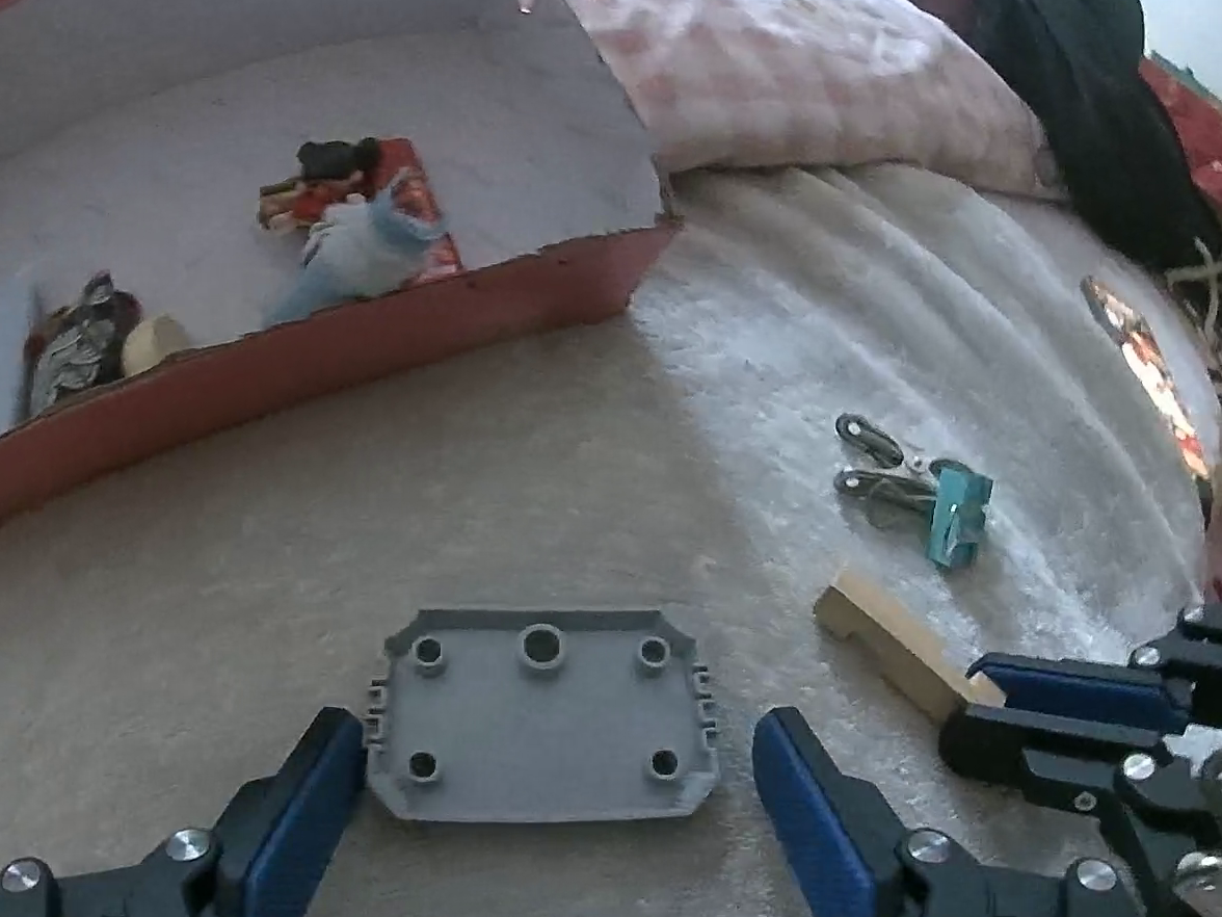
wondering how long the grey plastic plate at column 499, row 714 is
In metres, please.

0.066

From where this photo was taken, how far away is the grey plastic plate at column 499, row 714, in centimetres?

11.8

